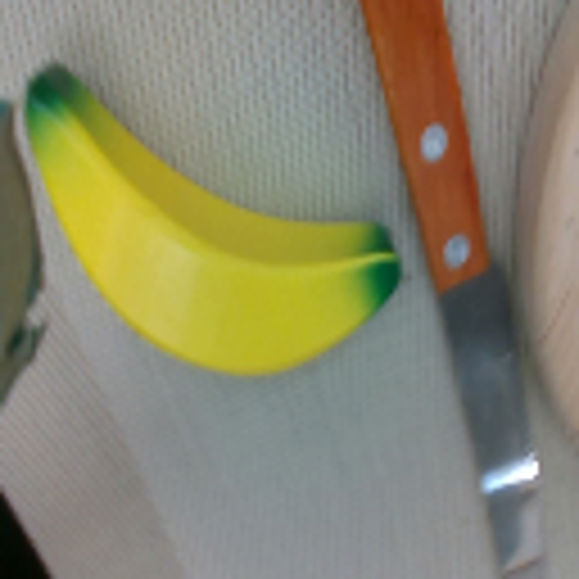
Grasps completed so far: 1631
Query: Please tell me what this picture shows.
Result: A yellow toy-like banana with green ends lies on a pale cloth-like surface beside a metal blade with a riveted orange-brown handle, with parts of other objects at the edges.
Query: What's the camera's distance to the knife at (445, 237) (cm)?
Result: 14.1 cm
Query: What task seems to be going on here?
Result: The camera seems to be looking over items laid out on a surface, perhaps to pick one up.
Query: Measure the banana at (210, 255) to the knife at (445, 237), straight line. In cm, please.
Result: 6.1 cm
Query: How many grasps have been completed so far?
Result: 1631 grasps
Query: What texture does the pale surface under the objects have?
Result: A fine woven texture
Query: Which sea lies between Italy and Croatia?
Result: The Adriatic Sea lies between Italy and Croatia.
